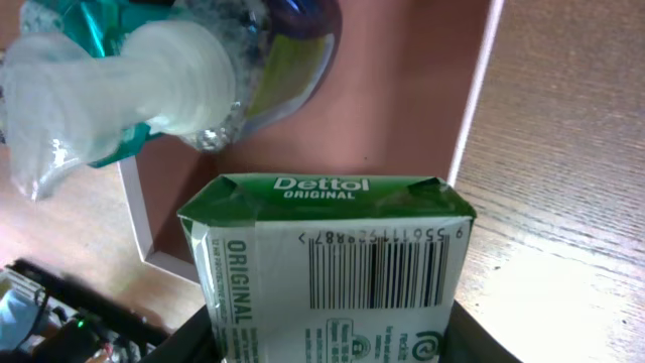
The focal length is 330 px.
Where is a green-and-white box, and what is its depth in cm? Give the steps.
Location: (330, 252)
Edges: (198, 268), (461, 268)
Apparent size = 461 - 198 = 263 px
True size ≈ 4.9 cm
Depth = focal length * true size / apparent size = 330 * 4.9 / 263 = 6.1 cm
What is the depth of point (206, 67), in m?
0.12
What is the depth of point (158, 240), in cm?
23.9
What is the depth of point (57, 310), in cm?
49.7
